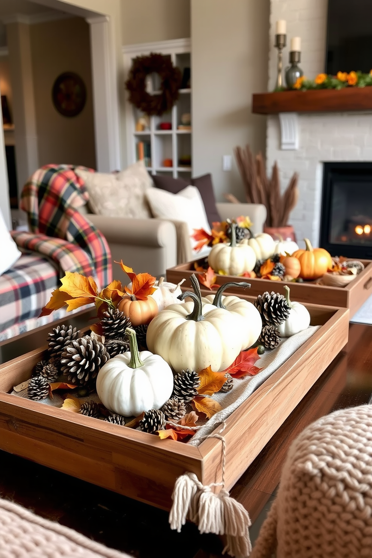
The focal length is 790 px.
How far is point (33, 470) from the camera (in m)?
2.027
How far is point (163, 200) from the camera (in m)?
4.182
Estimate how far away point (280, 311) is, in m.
2.323
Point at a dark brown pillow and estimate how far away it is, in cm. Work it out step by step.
Pixel: (200, 186)
Opposite edges: (155, 174), (220, 218)
Span in pixels = sqrt((220 - 155)^2 + (218 - 174)^2) = 78 px
True span: about 44.3 cm
Distance = focal length * true span / span in pixels = 790 * 44.3 / 78 = 448.7 cm
